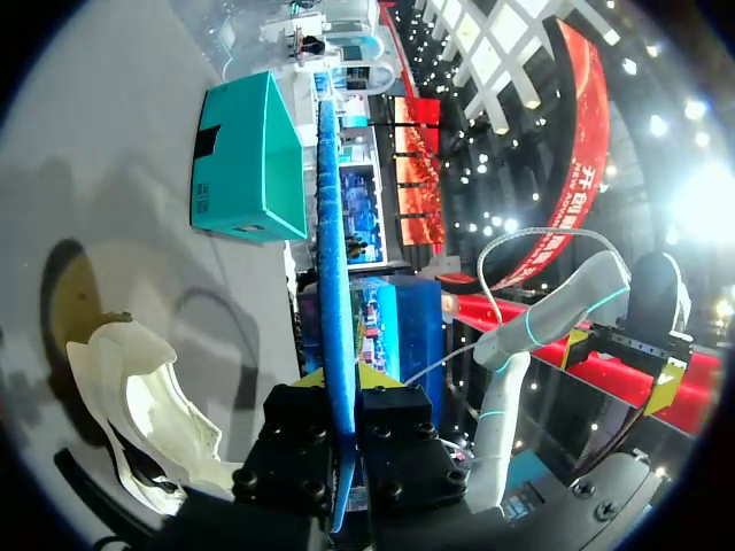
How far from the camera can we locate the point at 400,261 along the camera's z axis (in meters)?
7.088

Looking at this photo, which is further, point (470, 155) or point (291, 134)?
point (470, 155)

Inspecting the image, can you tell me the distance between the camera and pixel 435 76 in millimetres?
5675

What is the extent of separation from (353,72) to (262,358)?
23.005 ft

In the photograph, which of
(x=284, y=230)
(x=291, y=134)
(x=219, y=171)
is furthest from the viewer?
(x=291, y=134)

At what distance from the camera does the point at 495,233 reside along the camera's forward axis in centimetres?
536.7

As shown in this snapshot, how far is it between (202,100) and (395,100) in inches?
309.89

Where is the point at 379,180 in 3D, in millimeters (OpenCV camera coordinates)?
(618, -2691, 6679)

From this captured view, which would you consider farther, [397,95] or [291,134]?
[397,95]

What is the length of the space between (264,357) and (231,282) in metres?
0.253

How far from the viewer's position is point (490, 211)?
547.4 cm

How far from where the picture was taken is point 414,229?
700.3 cm

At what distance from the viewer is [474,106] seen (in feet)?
15.332

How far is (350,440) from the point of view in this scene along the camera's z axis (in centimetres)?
7.7

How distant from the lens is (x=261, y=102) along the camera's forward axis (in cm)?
31.9

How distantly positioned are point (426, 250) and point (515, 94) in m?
5.272

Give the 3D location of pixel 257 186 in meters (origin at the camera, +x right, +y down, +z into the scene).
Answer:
(-0.152, -0.132, 0.330)

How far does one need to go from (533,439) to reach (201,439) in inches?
265.44

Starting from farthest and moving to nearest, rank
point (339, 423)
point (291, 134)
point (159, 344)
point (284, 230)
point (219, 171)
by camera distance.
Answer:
1. point (291, 134)
2. point (284, 230)
3. point (219, 171)
4. point (159, 344)
5. point (339, 423)

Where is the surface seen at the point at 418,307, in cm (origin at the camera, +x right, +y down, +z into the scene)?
(58.3, 32.3, 228.6)

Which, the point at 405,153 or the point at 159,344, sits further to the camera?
the point at 405,153

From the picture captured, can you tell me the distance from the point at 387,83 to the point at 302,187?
22.520 feet

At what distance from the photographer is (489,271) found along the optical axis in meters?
5.491
